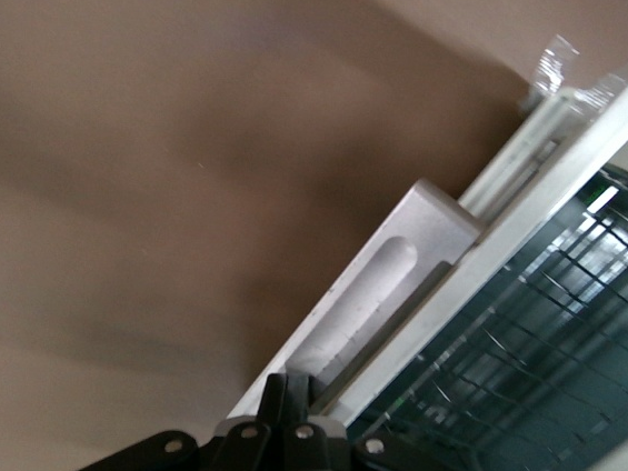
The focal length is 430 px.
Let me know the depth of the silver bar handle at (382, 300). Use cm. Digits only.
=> 18.2
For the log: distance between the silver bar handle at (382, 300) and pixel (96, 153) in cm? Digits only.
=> 18.6
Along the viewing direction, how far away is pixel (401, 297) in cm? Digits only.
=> 18.0
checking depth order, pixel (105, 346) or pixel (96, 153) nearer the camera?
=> pixel (96, 153)
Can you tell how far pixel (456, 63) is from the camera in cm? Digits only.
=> 26.4
